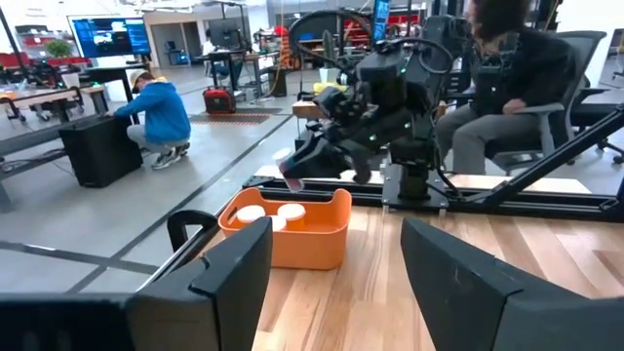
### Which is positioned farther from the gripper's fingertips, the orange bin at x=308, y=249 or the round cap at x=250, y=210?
The round cap

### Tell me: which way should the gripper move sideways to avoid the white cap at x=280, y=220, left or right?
Right

